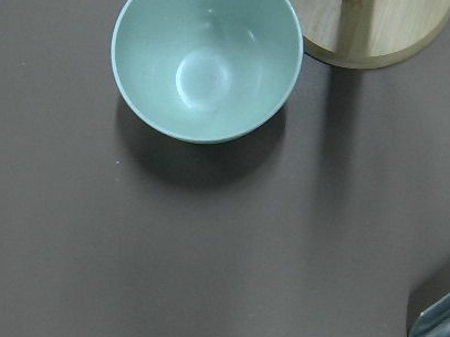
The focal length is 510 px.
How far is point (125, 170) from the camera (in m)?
0.410
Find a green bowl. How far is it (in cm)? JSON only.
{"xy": [207, 52], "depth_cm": 40.8}
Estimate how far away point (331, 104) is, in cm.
40.4
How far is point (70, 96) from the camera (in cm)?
42.1
